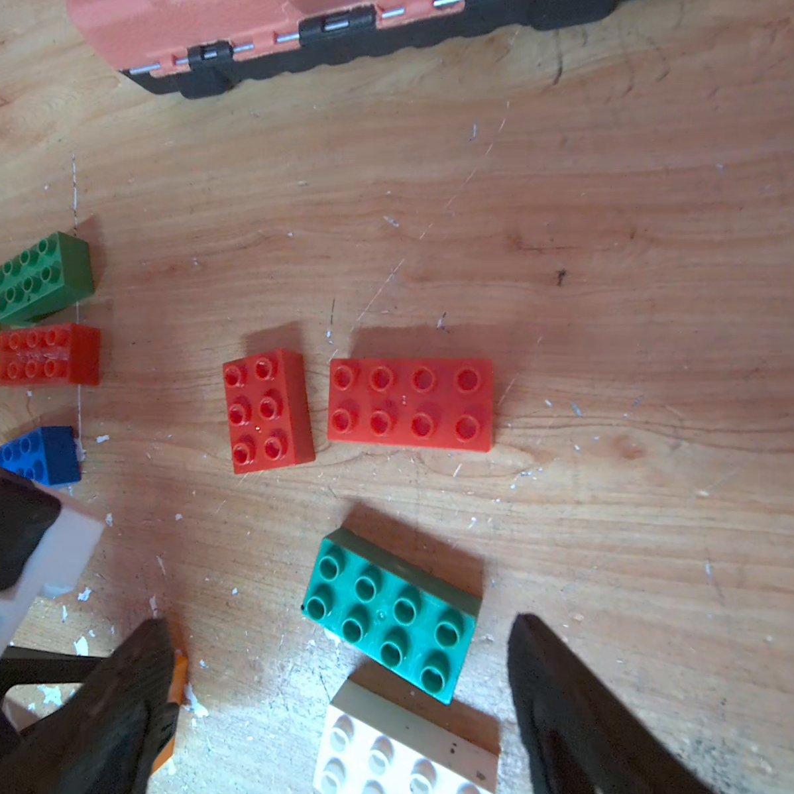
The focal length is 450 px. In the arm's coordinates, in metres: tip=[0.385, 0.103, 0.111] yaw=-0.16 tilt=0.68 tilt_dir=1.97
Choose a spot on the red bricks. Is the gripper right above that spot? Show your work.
Red bricks: pixel (410, 405)
Going straight down, the gripper lands at: (437, 546)
Gap right in the picture ≈ -0.006 m
Gap up in the picture ≈ 0.053 m
Picture right, in the arm's axes = (cos(yaw), sin(yaw)) = (cos(-0.16), sin(-0.16)) = (0.987, -0.159)
Picture up, in the arm's axes = (-sin(yaw), cos(yaw)) = (0.159, 0.987)
Move = gap right × picture right + gap up × picture up = -0.006 × (0.987, -0.159) + 0.053 × (0.159, 0.987) = (0.003, 0.053) m
Target = tip + move = (0.385, 0.103) + (0.003, 0.053) = (0.388, 0.156) m
Length of the move = √(0.003² + 0.053²) = 0.053 m
Lined up (within 0.02 m)? 0.053 ≥ 0.02, so no
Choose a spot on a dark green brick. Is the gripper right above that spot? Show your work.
Dark green brick: pixel (391, 616)
Going straight down, the gripper lands at: (437, 546)
Gap right in the picture ≈ -0.015 m
Gap up in the picture ≈ -0.022 m
Picture right, in the arm's axes = (cos(yaw), sin(yaw)) = (cos(-0.16), sin(-0.16)) = (0.987, -0.159)
Picture up, in the arm's axes = (-sin(yaw), cos(yaw)) = (0.159, 0.987)
Move = gap right × picture right + gap up × picture up = -0.015 × (0.987, -0.159) + (-0.022) × (0.159, 0.987) = (-0.018, -0.019) m
Target = tip + move = (0.385, 0.103) + (-0.018, -0.019) = (0.367, 0.084) m
Length of the move = √((-0.018)² + (-0.019)²) = 0.026 m
Lined up (within 0.02 m)? 0.026 ≥ 0.02, so no
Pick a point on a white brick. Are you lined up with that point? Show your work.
White brick: pixel (399, 751)
Going straight down, the gripper lands at: (437, 546)
Gap right in the picture ≈ -0.012 m
Gap up in the picture ≈ -0.066 m
Picture right, in the arm's axes = (cos(yaw), sin(yaw)) = (cos(-0.16), sin(-0.16)) = (0.987, -0.159)
Picture up, in the arm's axes = (-sin(yaw), cos(yaw)) = (0.159, 0.987)
Move = gap right × picture right + gap up × picture up = -0.012 × (0.987, -0.159) + (-0.066) × (0.159, 0.987) = (-0.022, -0.063) m
Target = tip + move = (0.385, 0.103) + (-0.022, -0.063) = (0.363, 0.040) m
Length of the move = √((-0.022)² + (-0.063)²) = 0.067 m
Lined up (within 0.02 m)? 0.067 ≥ 0.02, so no
